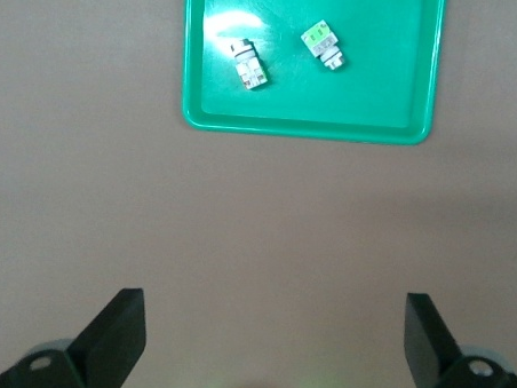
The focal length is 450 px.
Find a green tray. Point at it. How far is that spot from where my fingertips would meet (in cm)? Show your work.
Where the fingertips would meet: pixel (275, 319), depth: about 16.4 cm
Green tray: pixel (311, 129), depth: about 60.6 cm
Ahead = object depth - fingertip depth = 60.6 - 16.4 = 44.2 cm
Right of the fingertips: about 2.2 cm
Down from the fingertips: about -9.1 cm
Straight-line distance = sqrt(ahead^2 + right^2 + down^2) = sqrt(44.2^2 + 2.2^2 + (-9.1)^2) = 45.2 cm
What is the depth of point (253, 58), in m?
0.577
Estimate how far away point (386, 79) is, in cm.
61.0
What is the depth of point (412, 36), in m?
0.599
